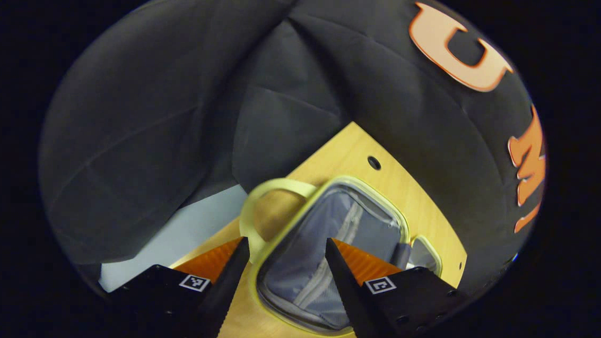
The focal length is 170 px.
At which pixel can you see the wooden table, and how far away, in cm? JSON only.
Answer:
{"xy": [354, 146], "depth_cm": 53.9}

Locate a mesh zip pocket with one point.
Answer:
[317, 271]

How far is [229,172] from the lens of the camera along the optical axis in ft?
3.11

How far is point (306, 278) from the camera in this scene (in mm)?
207

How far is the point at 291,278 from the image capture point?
20.1 cm

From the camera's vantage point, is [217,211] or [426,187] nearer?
[426,187]

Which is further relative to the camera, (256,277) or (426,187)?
(426,187)

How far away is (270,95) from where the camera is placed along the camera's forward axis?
2.110 feet

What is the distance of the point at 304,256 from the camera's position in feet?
0.76

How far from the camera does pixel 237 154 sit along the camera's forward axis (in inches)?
33.82

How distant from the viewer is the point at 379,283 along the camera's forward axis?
6.3 centimetres

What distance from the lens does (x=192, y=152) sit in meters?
0.62

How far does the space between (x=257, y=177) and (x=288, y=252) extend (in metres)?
0.76

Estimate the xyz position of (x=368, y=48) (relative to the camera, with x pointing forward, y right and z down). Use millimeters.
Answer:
(382, 232, -443)

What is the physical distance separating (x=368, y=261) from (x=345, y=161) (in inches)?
15.69

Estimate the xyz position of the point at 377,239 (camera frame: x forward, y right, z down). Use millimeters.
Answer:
(294, 160, 163)

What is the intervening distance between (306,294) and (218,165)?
2.677ft

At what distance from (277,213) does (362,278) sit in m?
0.22

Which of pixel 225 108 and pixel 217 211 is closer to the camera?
pixel 225 108
